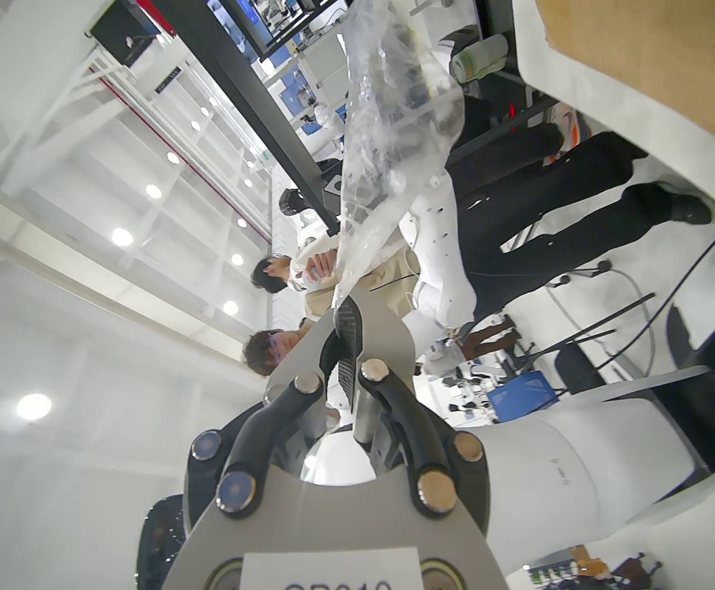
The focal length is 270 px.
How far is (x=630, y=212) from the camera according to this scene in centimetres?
79.4

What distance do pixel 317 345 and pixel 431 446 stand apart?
0.057 meters

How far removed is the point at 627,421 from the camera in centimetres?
38.7

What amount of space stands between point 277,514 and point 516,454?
0.490m

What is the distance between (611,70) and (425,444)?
0.237 metres

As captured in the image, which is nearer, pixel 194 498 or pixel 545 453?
pixel 194 498

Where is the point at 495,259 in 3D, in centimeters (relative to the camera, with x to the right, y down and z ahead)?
(49.6, -14.3, 90.0)

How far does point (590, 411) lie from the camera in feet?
1.396

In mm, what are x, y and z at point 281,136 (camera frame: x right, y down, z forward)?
(-161, -394, 623)

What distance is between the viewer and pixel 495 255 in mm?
904

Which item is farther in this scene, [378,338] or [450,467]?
[378,338]

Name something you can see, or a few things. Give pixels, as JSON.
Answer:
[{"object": "film", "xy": [391, 110]}]

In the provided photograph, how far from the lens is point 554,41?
0.164 m

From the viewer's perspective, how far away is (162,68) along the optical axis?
142.94 inches

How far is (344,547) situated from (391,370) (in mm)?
48

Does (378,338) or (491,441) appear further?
(491,441)

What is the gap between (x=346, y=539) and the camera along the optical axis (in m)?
0.063

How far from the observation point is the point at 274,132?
58.6 centimetres
